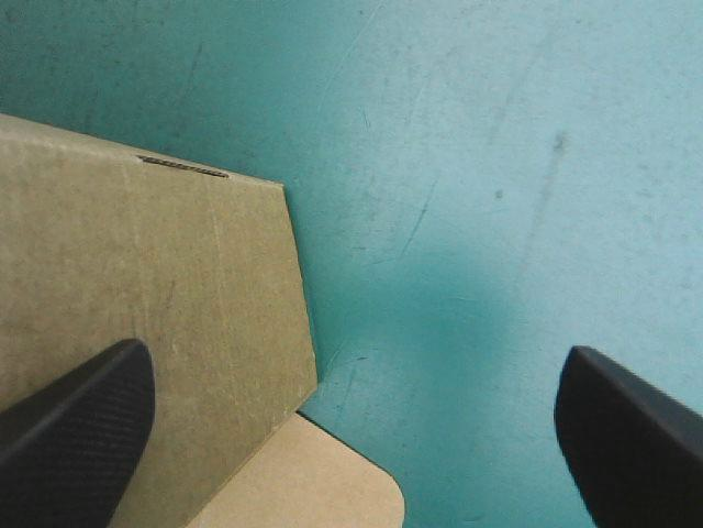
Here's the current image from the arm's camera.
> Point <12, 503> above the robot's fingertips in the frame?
no
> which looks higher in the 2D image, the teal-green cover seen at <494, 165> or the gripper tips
the teal-green cover seen at <494, 165>
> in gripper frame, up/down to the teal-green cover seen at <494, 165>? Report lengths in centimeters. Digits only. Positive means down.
-1.2
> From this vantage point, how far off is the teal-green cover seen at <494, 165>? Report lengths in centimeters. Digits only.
27.0
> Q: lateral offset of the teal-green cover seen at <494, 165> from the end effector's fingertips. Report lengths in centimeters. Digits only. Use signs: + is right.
7.0
